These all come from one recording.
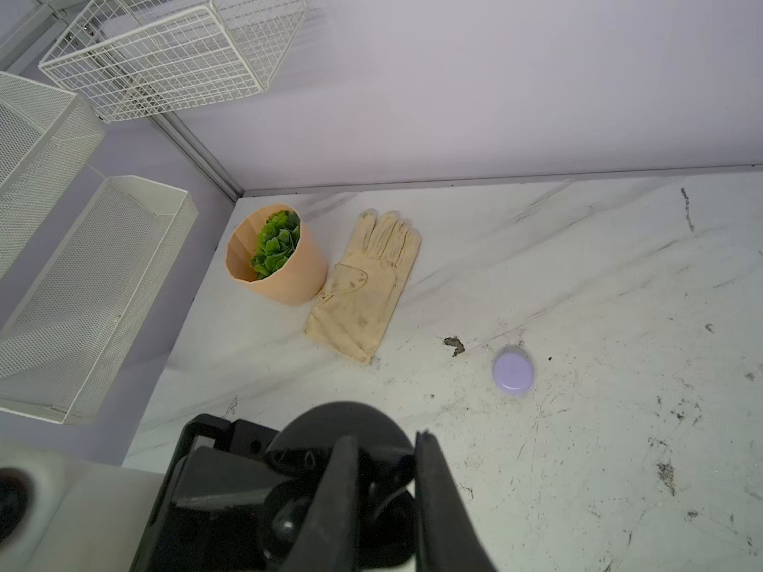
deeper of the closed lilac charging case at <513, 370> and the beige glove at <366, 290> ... The beige glove
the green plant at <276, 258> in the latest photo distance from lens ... 51.3 centimeters
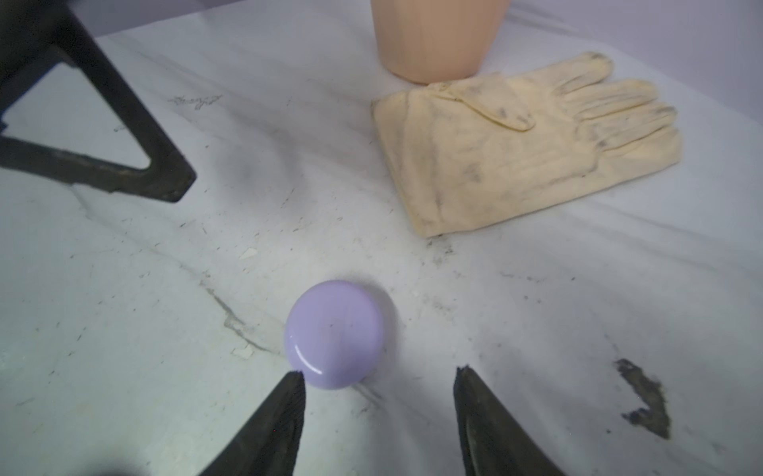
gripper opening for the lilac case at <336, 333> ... 4.9 centimeters
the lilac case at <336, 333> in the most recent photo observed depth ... 12.9 centimeters
